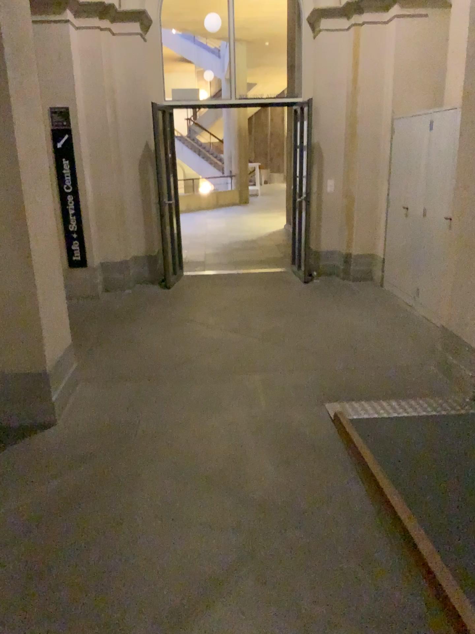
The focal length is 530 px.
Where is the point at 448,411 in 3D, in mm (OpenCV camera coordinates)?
(1291, 617, 3221)

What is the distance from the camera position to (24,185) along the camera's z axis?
2.94 meters

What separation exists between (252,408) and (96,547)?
4.62ft

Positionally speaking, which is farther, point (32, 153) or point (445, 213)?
point (445, 213)

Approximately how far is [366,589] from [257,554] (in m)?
0.44

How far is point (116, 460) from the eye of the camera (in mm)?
2830

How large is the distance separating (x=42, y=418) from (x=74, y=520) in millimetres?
997

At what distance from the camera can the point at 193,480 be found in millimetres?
2641

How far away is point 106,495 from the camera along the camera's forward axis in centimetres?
254

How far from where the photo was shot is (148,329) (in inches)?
193

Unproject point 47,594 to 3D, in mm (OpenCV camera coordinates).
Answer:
(-708, 1062, 1971)

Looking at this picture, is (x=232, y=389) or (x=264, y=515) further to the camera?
(x=232, y=389)

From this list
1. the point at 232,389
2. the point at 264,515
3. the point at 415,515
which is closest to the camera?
the point at 415,515

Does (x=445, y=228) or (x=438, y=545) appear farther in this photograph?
(x=445, y=228)

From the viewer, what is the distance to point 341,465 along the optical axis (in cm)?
273

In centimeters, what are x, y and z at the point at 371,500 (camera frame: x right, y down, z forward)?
(61, 86, 238)

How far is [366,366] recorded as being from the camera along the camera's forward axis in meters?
3.94

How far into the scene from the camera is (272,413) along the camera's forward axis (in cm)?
331

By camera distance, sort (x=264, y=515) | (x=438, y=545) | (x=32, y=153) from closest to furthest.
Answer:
(x=438, y=545) → (x=264, y=515) → (x=32, y=153)

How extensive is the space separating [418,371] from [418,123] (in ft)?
8.00

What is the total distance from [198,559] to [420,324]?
3.36 meters

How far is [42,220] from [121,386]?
1.26 meters

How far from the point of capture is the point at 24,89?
9.32 ft
